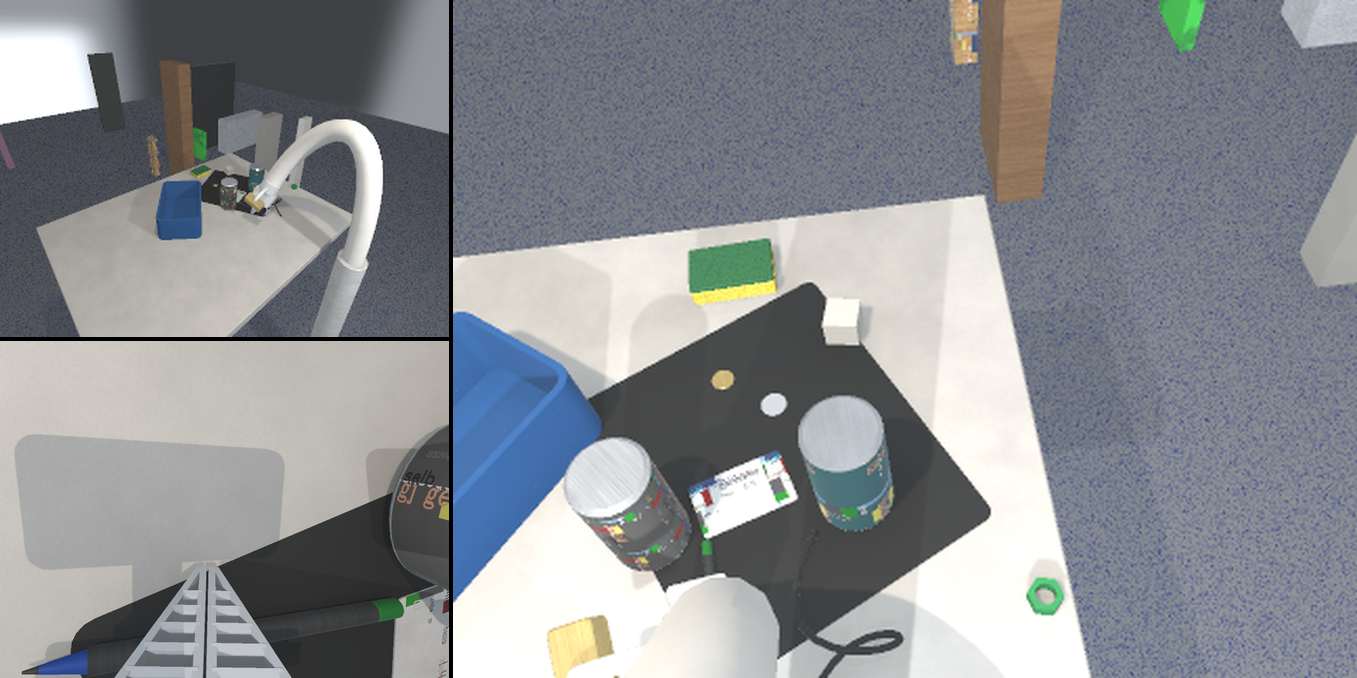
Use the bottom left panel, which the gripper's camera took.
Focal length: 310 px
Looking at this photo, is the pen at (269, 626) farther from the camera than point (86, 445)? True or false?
True

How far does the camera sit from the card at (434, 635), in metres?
0.153

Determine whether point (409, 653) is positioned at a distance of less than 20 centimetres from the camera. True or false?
True

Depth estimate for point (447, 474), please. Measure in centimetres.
10.2

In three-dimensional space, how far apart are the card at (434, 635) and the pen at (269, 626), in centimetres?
9.8

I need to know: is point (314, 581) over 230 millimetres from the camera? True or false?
False

